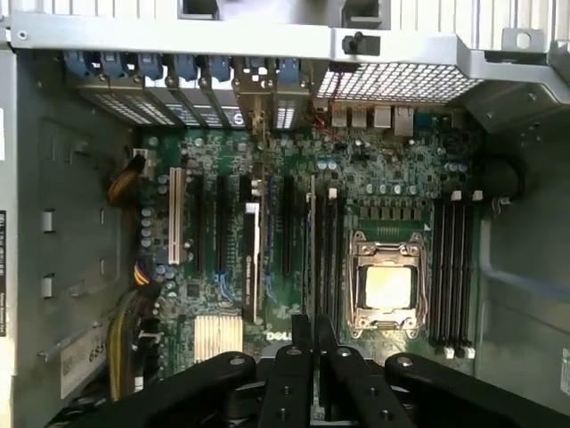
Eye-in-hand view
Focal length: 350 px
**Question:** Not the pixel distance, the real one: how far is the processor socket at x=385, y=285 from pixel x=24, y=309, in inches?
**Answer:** 10.8 inches

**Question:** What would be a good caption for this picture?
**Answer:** Robot gripper over an open computer case

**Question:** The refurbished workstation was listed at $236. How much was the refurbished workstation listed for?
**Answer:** It was listed at $236.

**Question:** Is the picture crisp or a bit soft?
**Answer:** A bit soft and grainy

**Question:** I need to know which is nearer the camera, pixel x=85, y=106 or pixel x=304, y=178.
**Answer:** Pixel x=85, y=106

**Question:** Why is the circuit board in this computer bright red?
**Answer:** The circuit board is actually green, not red.

